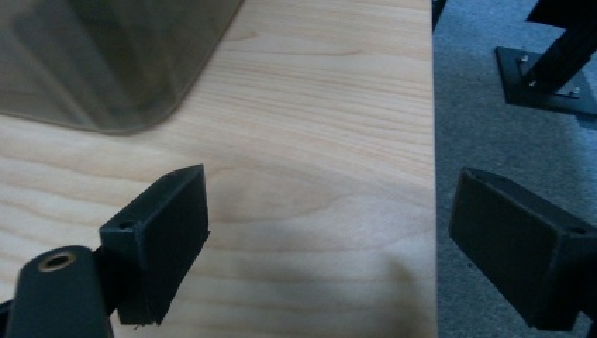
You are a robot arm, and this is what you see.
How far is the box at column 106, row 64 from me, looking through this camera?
109 mm

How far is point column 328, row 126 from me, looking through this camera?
150 mm

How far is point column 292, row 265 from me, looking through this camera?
114 mm

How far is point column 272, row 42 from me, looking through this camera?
182 mm

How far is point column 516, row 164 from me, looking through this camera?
917 mm

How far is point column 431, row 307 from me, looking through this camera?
107 mm

